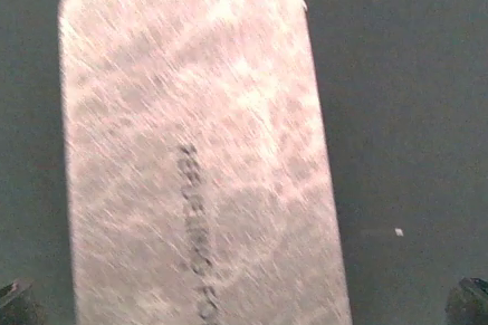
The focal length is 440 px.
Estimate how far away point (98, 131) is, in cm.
10.7
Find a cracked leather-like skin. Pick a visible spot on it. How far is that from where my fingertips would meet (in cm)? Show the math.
Where the fingertips would meet: pixel (246, 305), depth ≈ 9.6 cm
Cracked leather-like skin: pixel (213, 307), depth ≈ 10.0 cm
Forward = object depth − fingertip depth = 10.0 − 9.6 = 0.4 cm
Right of the fingertips ≈ -0.7 cm
Down from the fingertips ≈ 0.2 cm
Straight-line distance = √(forward² + right² + down²) = √(0.4² + (-0.7)² + 0.2²) = 0.8 cm
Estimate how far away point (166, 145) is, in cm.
10.6
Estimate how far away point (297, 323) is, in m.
0.100
